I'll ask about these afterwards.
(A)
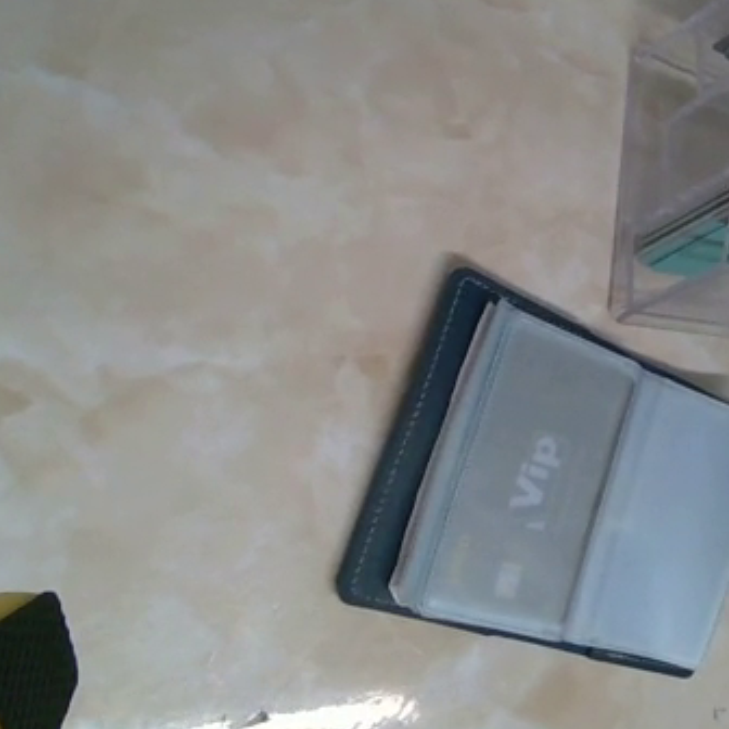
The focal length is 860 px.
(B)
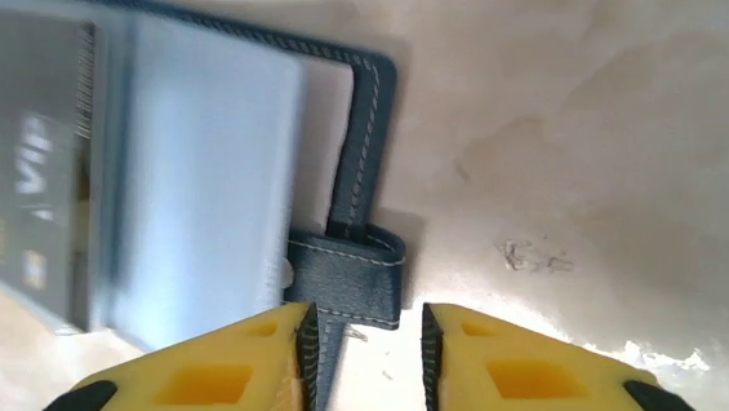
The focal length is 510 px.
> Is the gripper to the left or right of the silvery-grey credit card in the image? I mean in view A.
Left.
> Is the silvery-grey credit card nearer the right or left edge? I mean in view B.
Left.
